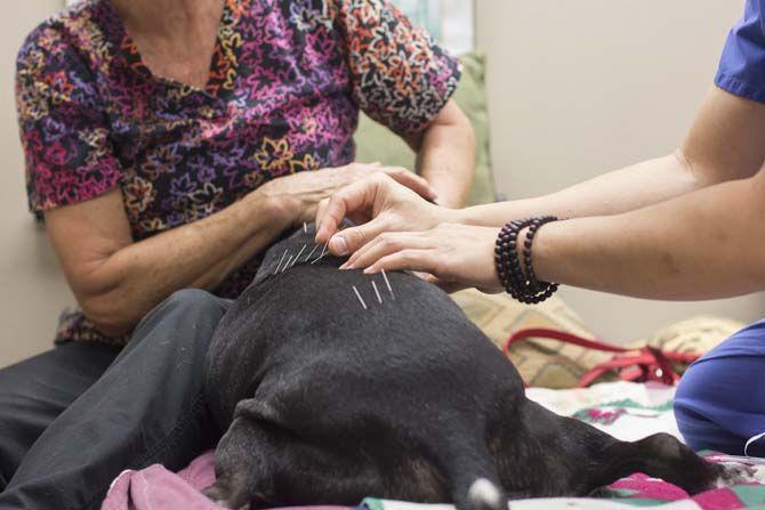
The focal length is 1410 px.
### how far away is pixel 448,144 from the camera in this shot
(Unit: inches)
68.2 inches or so.

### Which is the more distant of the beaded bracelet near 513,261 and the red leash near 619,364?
The red leash, by depth.

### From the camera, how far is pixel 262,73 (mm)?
Its depth is about 1622 millimetres.

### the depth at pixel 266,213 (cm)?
Its depth is about 154.0 centimetres.

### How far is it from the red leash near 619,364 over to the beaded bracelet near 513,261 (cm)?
That's roughly 58.3 centimetres.

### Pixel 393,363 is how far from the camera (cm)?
114.6 centimetres from the camera.

